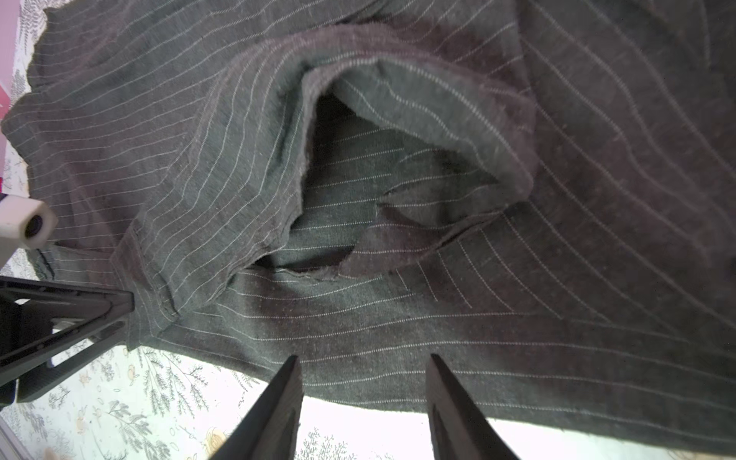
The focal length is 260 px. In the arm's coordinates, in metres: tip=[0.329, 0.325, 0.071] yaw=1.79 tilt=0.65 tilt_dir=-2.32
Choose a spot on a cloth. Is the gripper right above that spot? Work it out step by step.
Cloth: pixel (361, 186)
Where the gripper would land: (397, 329)
Offset right in the picture ≈ -0.019 m
Offset up in the picture ≈ 0.074 m
Picture right, in the arm's axes = (cos(yaw), sin(yaw)) = (cos(1.79), sin(1.79)) = (-0.217, 0.976)
Picture up, in the arm's axes = (-sin(yaw), cos(yaw)) = (-0.976, -0.217)
Move = offset right · picture right + offset up · picture up = -0.019 · (-0.217, 0.976) + 0.074 · (-0.976, -0.217) = (-0.068, -0.035) m
New position = tip + move = (0.329, 0.325) + (-0.068, -0.035) = (0.261, 0.290) m
Length of the move = √((-0.068)² + (-0.035)²) = 0.076 m
Lined up (within 0.02 m)? 0.076 ≥ 0.02, so no
